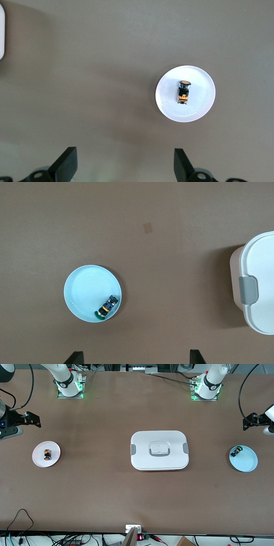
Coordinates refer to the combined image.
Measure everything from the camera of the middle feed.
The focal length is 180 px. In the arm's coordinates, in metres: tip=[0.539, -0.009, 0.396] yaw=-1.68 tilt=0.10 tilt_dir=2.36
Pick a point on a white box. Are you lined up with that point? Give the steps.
White box: pixel (270, 284)
Where the gripper would land: (153, 284)
Gap right in the picture ≈ 0.267 m
Gap up in the picture ≈ 0.021 m
Picture right, in the arm's axes = (cos(yaw), sin(yaw)) = (cos(-1.68), sin(-1.68)) = (-0.109, -0.994)
Picture up, in the arm's axes = (-sin(yaw), cos(yaw)) = (0.994, -0.109)
Move = gap right × picture right + gap up × picture up = 0.267 × (-0.109, -0.994) + 0.021 × (0.994, -0.109) = (-0.008, -0.268) m
Target = tip + move = (0.539, -0.009) + (-0.008, -0.268) = (0.531, -0.277) m
Length of the move = √((-0.008)² + (-0.268)²) = 0.268 m
Lined up (within 0.02 m)? 0.268 ≥ 0.02, so no
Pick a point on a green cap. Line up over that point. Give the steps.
Green cap: pixel (105, 307)
Where the gripper would land: (153, 284)
Gap right in the picture ≈ -0.145 m
Gap up in the picture ≈ -0.064 m
Picture right, in the arm's axes = (cos(yaw), sin(yaw)) = (cos(-1.68), sin(-1.68)) = (-0.109, -0.994)
Picture up, in the arm's axes = (-sin(yaw), cos(yaw)) = (0.994, -0.109)
Move = gap right × picture right + gap up × picture up = -0.145 × (-0.109, -0.994) + (-0.064) × (0.994, -0.109) = (-0.048, 0.151) m
Target = tip + move = (0.539, -0.009) + (-0.048, 0.151) = (0.491, 0.142) m
Length of the move = √((-0.048)² + 0.151²) = 0.158 m
Lined up before moving (within 0.02 m)? 0.158 ≥ 0.02, so no
